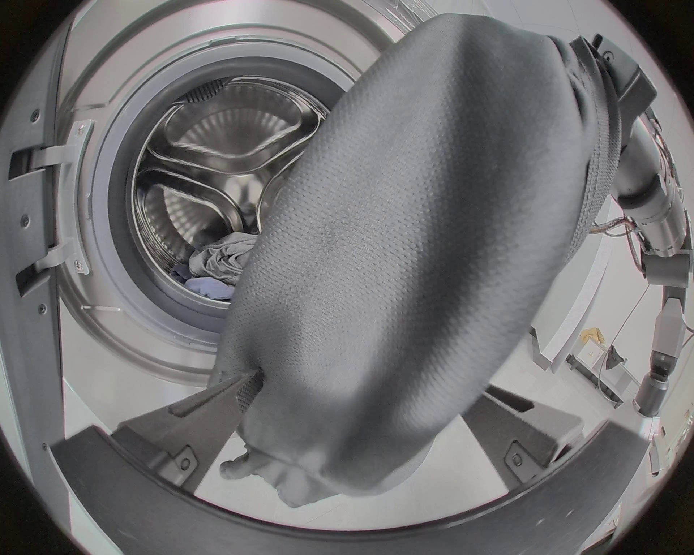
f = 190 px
**Question:** What distance separates the spot at (236, 154) from the camera, in mm?
**Answer:** 316 mm

**Question:** depth of the spot at (186, 335)
In mm, please.
**Answer:** 162 mm

**Question:** Compare the spot at (202, 262) with the spot at (182, 318): which one is closer to the camera?
**Answer:** the spot at (182, 318)

**Question:** Tell me the distance from the camera to the spot at (246, 131). In mm, please.
**Answer:** 305 mm

**Question:** Find the depth of the spot at (232, 260). In mm, please.
**Answer:** 290 mm

**Question:** Judging from the image, how far is the spot at (202, 262) from the spot at (232, 260), in mm?
**Answer:** 50 mm

**Question:** Calculate the distance from the spot at (186, 335) to the spot at (246, 131). In mm, please.
**Answer:** 401 mm

